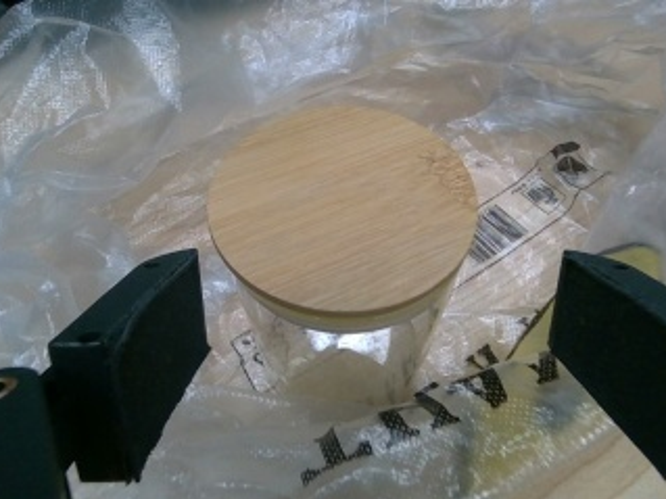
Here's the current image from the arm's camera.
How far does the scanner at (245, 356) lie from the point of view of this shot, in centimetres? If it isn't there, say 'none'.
none
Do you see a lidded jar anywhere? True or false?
true
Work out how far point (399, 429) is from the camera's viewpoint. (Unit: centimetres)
Somewhere near 10.4 cm.
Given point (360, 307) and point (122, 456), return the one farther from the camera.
That's point (360, 307).
